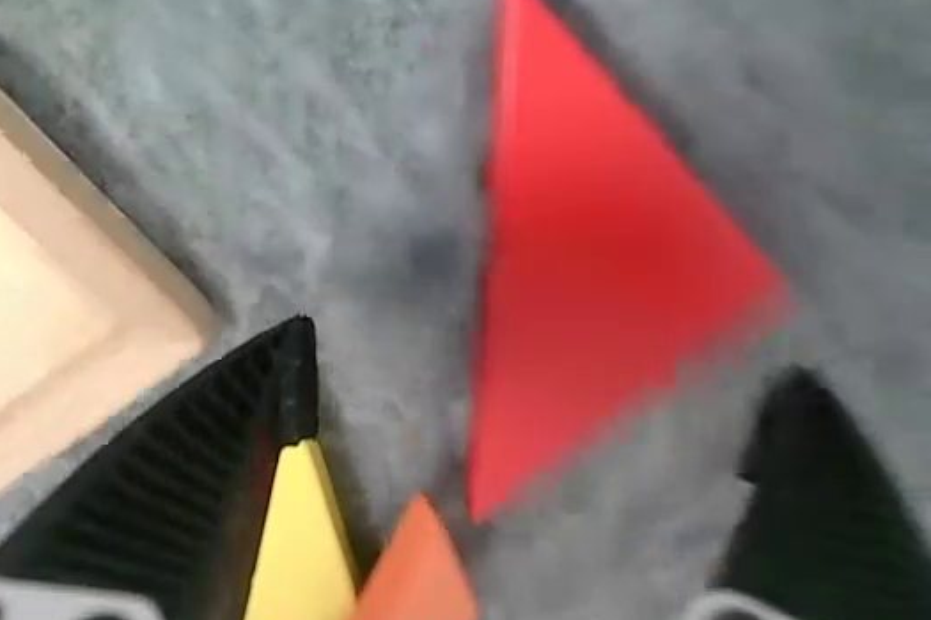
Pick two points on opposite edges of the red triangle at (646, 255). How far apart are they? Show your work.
Physical size ≈ 4.5 cm
Endpoints: (486, 246), (769, 263)
Size in the image = √((769 - 486)² + (263 - 246)²) = 284 px
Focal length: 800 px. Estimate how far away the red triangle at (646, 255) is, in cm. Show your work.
Depth = focal length × physical size / size in the image = 800 × 4.5 / 284 = 12.7 cm
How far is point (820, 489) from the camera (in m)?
0.090
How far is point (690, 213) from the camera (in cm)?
12.4
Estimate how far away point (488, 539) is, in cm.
16.1
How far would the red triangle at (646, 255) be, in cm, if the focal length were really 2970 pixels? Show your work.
Depth = focal length × physical size / size in the image = 2970 × 4.5 / 284 = 47.1 cm
